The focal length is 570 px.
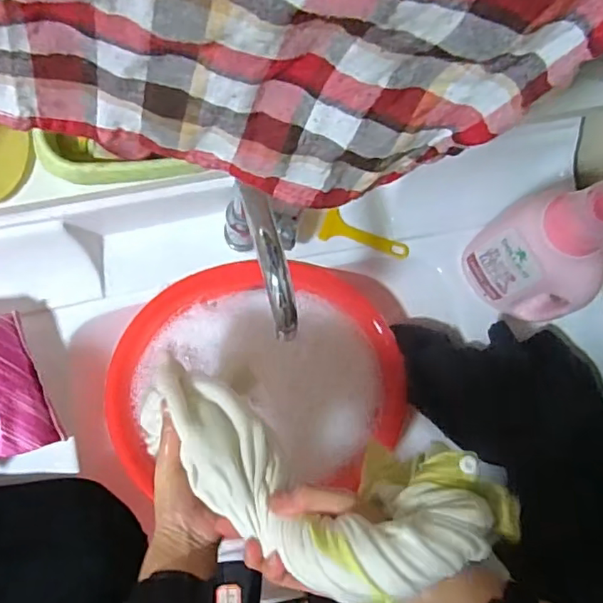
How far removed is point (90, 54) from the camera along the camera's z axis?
0.766 ft

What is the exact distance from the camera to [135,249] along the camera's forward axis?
690mm

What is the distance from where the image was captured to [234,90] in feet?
0.786

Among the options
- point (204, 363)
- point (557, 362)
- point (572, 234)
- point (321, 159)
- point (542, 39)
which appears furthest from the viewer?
point (204, 363)

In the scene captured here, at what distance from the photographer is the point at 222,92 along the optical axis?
240 millimetres

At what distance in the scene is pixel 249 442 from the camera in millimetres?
447

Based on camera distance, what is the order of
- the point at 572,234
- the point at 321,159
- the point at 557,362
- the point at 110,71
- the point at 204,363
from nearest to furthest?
the point at 110,71 < the point at 321,159 < the point at 572,234 < the point at 557,362 < the point at 204,363

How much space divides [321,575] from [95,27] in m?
0.329

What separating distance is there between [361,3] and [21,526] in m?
0.601

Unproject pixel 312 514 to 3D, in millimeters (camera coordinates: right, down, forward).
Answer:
(8, 152, 398)

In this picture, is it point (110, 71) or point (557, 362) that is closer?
point (110, 71)

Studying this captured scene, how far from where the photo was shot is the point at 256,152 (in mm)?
269

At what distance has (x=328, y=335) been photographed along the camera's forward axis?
28.42 inches

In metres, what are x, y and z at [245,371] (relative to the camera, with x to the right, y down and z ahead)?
(-0.057, 0.072, 0.575)

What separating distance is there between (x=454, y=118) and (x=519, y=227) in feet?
1.115

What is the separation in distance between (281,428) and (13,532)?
1.058 feet

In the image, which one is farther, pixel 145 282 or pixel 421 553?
pixel 145 282

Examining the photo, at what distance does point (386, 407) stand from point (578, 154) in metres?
0.382

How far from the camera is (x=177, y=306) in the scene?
0.703 meters

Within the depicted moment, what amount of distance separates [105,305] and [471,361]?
1.441 ft

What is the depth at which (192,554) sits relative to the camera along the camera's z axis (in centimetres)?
44.5

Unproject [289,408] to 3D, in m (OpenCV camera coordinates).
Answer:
(-0.015, 0.136, 0.713)

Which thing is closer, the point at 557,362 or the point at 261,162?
the point at 261,162
